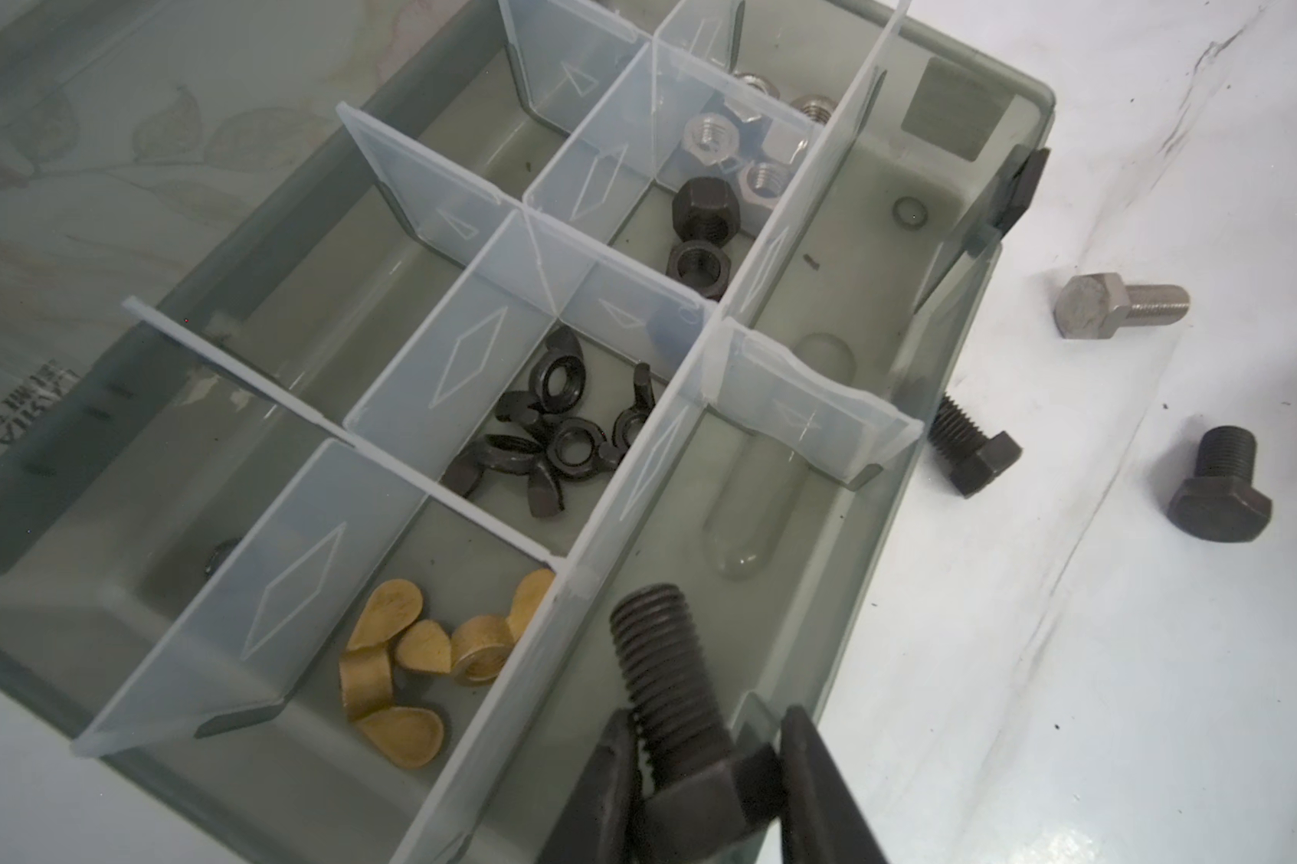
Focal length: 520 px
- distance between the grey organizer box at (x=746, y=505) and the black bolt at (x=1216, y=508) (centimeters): 17
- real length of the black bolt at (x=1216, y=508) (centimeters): 4
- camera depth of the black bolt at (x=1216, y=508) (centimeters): 18
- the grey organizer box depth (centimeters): 18
